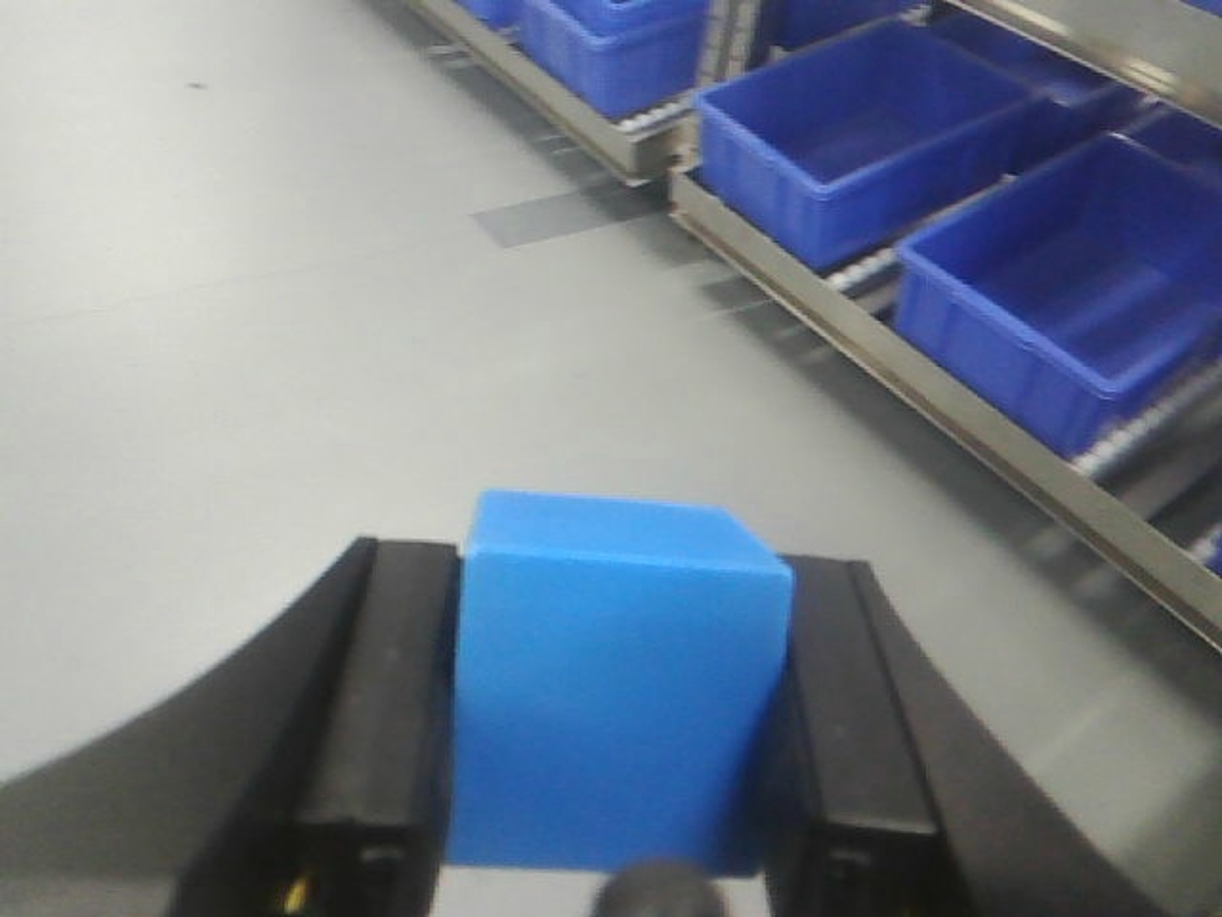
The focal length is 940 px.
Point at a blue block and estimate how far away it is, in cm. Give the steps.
Pixel: (625, 625)
Edges: (457, 676), (771, 698)
Apparent size = √((771 - 457)² + (698 - 676)²) = 315 px
Real size ≈ 3.5 cm
Distance = focal length × real size / apparent size = 940 × 3.5 / 315 = 10.4 cm
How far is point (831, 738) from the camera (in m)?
0.093
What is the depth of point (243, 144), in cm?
199.2
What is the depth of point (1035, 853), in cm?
7.5
